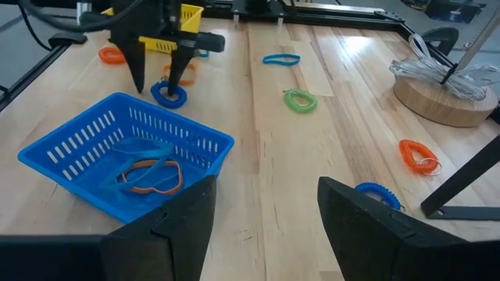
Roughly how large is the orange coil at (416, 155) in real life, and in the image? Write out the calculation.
Physical size ≈ 5.0 cm
Endpoints: (402, 141), (431, 170)
Size in pixels = √((431 - 402)² + (170 - 141)²) = 41 px
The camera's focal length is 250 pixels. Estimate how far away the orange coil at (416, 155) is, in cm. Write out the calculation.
Depth = focal length · physical size / size in pixels = 250 · 5.0 / 41 = 30.5 cm
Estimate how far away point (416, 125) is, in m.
0.377
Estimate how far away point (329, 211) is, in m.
0.093
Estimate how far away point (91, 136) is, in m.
0.264
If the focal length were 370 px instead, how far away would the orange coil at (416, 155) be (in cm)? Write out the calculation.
Depth = focal length · physical size / size in pixels = 370 · 5.0 / 41 = 45.1 cm
